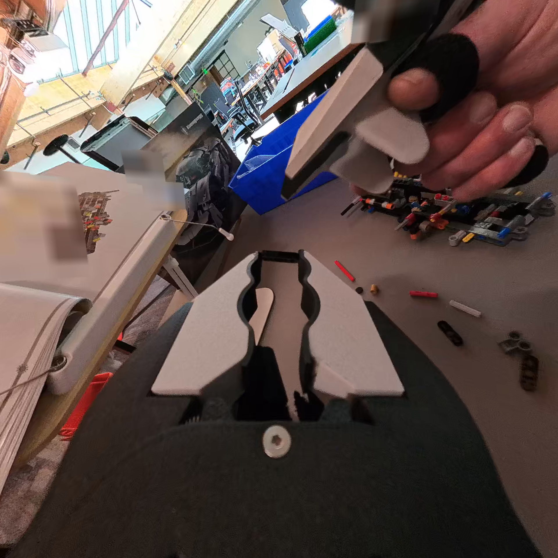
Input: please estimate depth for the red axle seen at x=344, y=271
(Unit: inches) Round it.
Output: About 12 inches from the camera.
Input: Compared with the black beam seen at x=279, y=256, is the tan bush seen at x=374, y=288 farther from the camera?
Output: Yes.
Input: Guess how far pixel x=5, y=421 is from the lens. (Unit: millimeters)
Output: 149 millimeters or so.
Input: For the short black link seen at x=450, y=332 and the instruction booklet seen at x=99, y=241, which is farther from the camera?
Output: Looks like the instruction booklet.
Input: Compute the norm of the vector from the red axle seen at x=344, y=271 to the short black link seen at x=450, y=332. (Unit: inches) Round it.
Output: 5 inches
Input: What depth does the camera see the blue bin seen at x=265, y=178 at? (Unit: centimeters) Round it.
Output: 49 centimeters, roughly.
